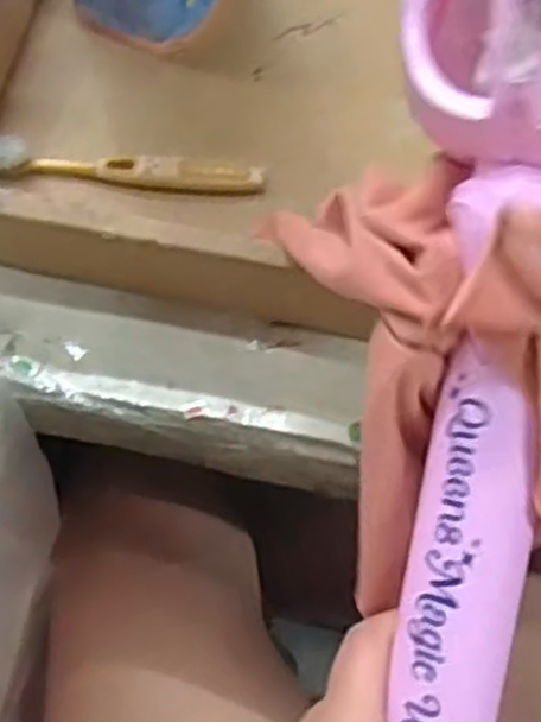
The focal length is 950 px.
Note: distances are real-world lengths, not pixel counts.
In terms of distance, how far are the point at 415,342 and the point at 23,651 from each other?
0.368 meters

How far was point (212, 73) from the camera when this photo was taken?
0.498 metres

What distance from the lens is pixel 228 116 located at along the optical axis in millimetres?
485

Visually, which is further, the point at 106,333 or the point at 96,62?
the point at 96,62

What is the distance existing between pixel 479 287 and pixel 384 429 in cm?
6.1

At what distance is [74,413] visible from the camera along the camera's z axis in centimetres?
44.0

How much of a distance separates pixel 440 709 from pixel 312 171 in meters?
0.268

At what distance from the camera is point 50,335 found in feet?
1.471

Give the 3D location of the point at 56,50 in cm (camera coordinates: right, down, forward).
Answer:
(-11.0, -15.9, 50.1)

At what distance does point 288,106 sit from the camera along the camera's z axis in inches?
19.11

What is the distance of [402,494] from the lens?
1.025 feet

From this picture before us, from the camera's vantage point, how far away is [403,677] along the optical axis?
0.298 metres

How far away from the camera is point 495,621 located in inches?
11.52

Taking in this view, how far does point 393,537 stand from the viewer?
31.5cm

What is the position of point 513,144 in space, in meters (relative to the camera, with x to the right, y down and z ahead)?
(0.070, -0.062, 0.281)

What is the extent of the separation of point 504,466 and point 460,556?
1.22 inches

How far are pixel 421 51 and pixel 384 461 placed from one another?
129 millimetres

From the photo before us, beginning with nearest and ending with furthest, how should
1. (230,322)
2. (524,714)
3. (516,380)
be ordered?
1. (516,380)
2. (230,322)
3. (524,714)

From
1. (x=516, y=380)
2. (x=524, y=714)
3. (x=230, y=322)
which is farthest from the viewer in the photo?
(x=524, y=714)

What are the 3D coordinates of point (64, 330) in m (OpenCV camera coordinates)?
(-0.097, -0.014, 0.449)

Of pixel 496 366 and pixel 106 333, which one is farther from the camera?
pixel 106 333

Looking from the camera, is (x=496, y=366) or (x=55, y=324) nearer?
(x=496, y=366)

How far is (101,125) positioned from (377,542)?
272mm
